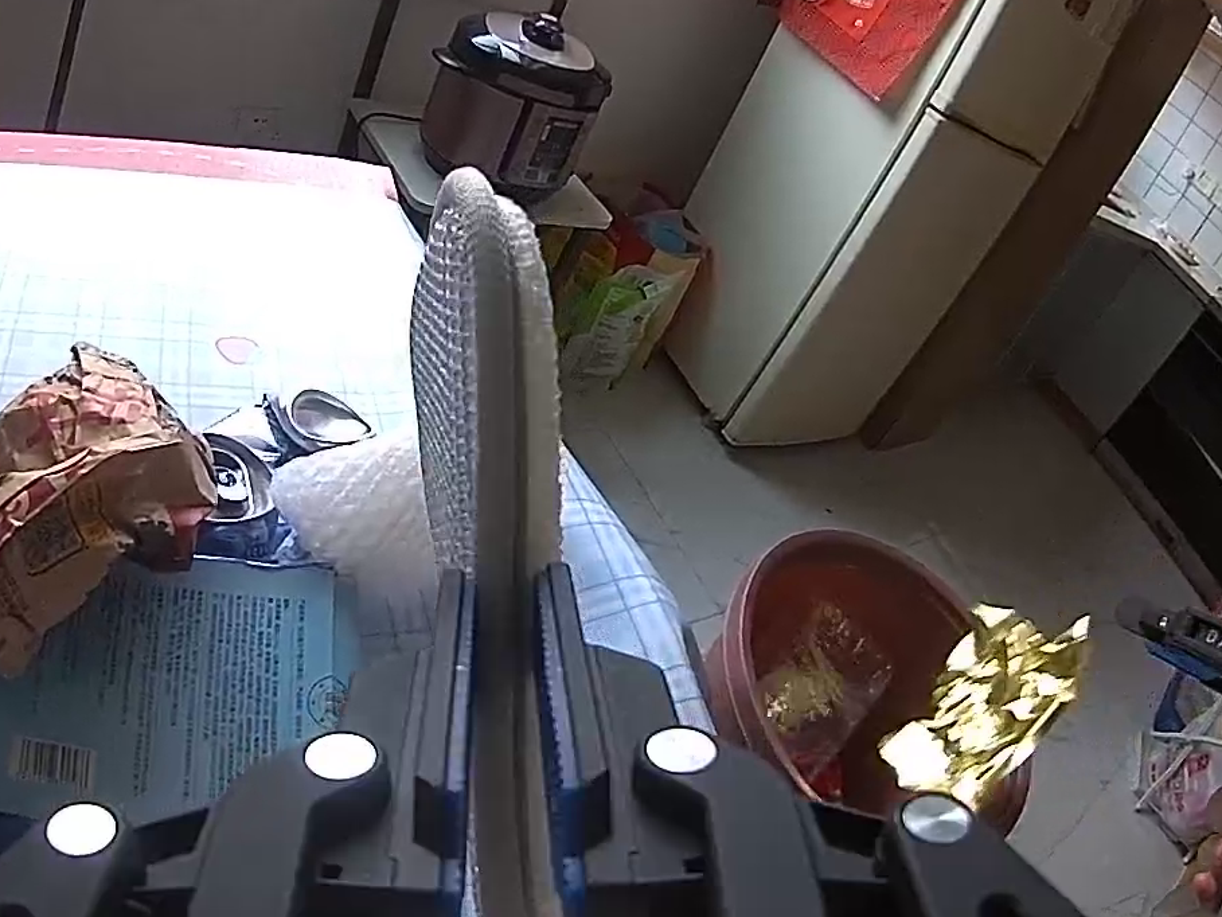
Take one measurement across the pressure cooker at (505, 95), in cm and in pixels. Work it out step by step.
True size ≈ 25.8 cm
Edges: (437, 72), (591, 126)
Size in the image = sqrt((591 - 437)^2 + (126 - 72)^2) = 163 px
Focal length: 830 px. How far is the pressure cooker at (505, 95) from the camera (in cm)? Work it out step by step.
Distance from the camera = focal length * true size / size in the image = 830 * 25.8 / 163 = 131.4 cm
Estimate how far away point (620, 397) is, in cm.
180.1
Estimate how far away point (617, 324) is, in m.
1.677
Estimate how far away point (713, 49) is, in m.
1.721
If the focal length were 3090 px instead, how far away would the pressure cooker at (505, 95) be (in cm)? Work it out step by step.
Distance from the camera = focal length * true size / size in the image = 3090 * 25.8 / 163 = 489.1 cm
